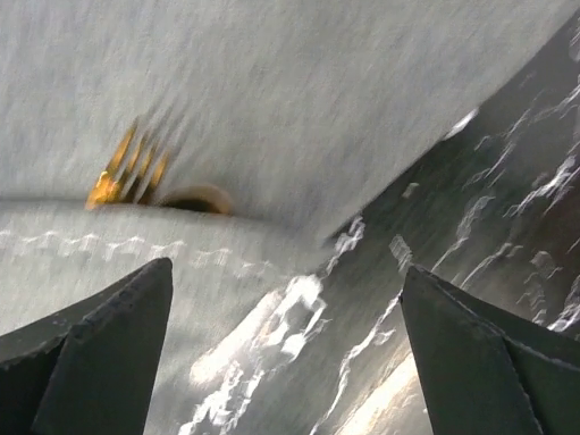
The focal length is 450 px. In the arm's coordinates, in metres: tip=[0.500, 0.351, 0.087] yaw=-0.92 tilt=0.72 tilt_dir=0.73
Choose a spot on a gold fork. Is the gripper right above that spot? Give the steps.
Gold fork: pixel (129, 180)
Where the gripper would land: (293, 232)
Error right in the image ≈ -0.079 m
Error up in the image ≈ 0.026 m
Image right, in the arm's axes = (cos(yaw), sin(yaw)) = (cos(-0.92), sin(-0.92)) = (0.606, -0.796)
Image up, in the arm's axes = (-sin(yaw), cos(yaw)) = (0.796, 0.606)
Move = error right × image right + error up × image up = -0.079 × (0.606, -0.796) + 0.026 × (0.796, 0.606) = (-0.027, 0.079) m
New position = tip + move = (0.500, 0.351) + (-0.027, 0.079) = (0.473, 0.430) m
Distance to move = √((-0.027)² + 0.079²) = 0.083 m
Lined up (within 0.02 m)? 0.083 ≥ 0.02, so no
